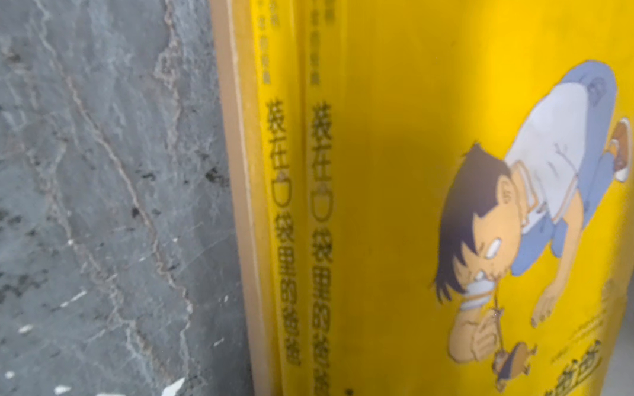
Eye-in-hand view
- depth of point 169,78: 11.3 centimeters
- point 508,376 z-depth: 12.1 centimeters
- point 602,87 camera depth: 10.8 centimeters
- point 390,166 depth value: 7.7 centimeters
